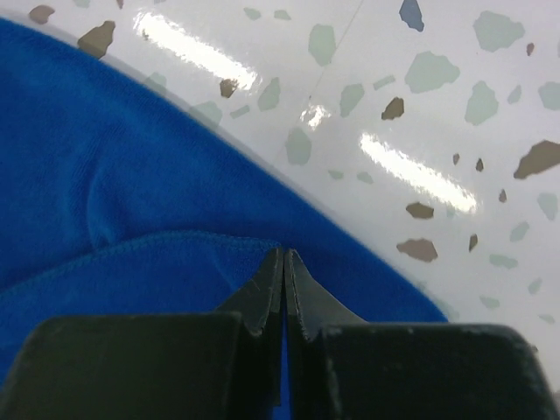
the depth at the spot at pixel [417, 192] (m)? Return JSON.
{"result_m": 0.174}
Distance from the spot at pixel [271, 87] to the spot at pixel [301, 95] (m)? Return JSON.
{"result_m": 0.016}
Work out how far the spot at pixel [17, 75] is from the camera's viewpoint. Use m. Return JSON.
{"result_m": 0.177}
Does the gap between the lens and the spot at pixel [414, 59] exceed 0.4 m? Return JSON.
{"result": false}
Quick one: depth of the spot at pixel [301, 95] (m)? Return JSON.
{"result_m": 0.170}
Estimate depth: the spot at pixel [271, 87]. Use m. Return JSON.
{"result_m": 0.171}
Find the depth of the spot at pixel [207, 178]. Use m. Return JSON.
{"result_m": 0.176}
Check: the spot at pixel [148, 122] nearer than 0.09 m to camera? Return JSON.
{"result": false}
